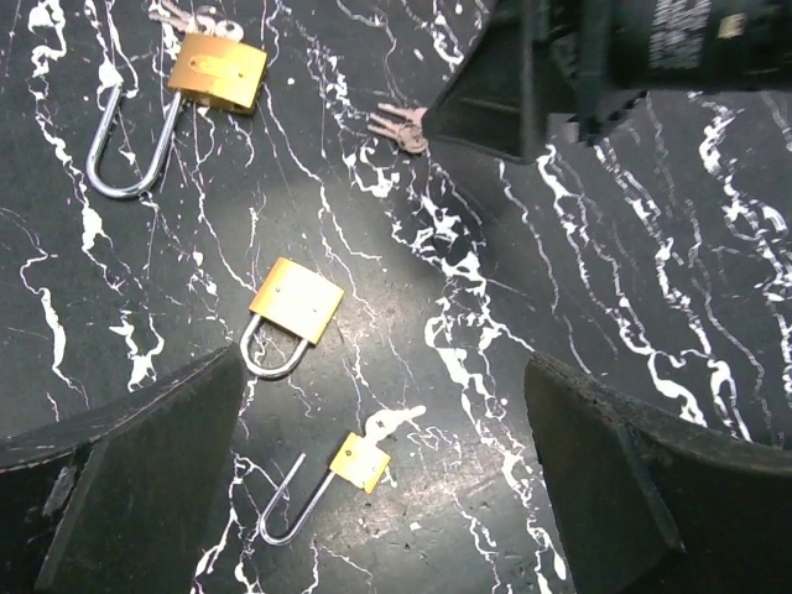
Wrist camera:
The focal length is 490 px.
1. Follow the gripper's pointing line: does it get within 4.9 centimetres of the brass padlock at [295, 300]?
no
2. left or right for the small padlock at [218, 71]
left
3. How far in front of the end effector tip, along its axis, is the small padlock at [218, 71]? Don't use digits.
twenty-four centimetres
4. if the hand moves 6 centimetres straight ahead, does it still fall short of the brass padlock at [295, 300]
yes
